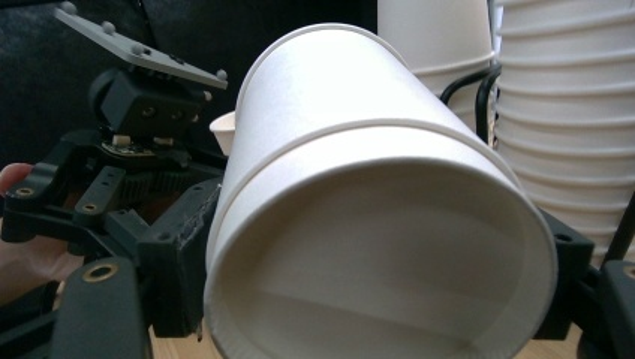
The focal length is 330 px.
The spot at pixel (39,220) sits 119mm from the camera.
The spot at pixel (599,265) sits 172mm from the camera.
The spot at pixel (499,277) sits 64mm from the camera.
The spot at pixel (207,21) sits 1093mm from the camera.
The spot at pixel (560,151) sits 156mm from the camera.
The spot at pixel (568,289) sits 69mm from the camera.
The photo places the spot at pixel (533,310) at a depth of 64mm.
The estimated distance from the spot at pixel (207,21) to the spot at pixel (568,289) is 1240mm.
